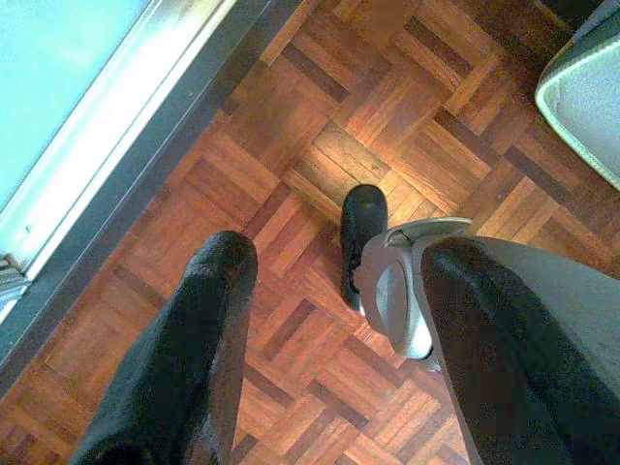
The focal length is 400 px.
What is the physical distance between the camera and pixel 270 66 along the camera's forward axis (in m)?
0.60

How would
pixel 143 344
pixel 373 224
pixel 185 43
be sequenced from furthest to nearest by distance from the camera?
pixel 373 224 → pixel 185 43 → pixel 143 344

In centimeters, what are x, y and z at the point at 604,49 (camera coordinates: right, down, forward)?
(30.4, -19.0, 41.1)

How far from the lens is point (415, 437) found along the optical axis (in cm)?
66.2

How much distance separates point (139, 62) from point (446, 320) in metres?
0.48

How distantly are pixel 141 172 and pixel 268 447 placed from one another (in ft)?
1.60

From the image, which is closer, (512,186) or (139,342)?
(139,342)

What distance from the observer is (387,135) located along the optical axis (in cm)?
61.7

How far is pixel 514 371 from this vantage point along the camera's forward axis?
0.207 feet

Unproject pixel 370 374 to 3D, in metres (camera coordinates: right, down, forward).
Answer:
(0.095, 0.235, 0.651)

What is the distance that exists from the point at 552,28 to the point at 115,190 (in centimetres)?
67.2

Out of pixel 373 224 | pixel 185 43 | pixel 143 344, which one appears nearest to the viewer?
pixel 143 344

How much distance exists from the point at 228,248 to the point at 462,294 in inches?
2.01

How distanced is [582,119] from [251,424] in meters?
0.69

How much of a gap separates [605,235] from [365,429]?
0.50 meters

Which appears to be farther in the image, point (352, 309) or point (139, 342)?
point (352, 309)

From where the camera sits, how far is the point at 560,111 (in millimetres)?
573

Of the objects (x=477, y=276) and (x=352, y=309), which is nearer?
(x=477, y=276)

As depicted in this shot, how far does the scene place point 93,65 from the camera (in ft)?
1.43

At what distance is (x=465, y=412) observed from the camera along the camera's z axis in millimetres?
84

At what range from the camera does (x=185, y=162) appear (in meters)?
0.62

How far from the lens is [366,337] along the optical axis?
25.37 inches

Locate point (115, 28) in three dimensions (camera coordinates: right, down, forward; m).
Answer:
(-0.214, -0.221, 0.426)
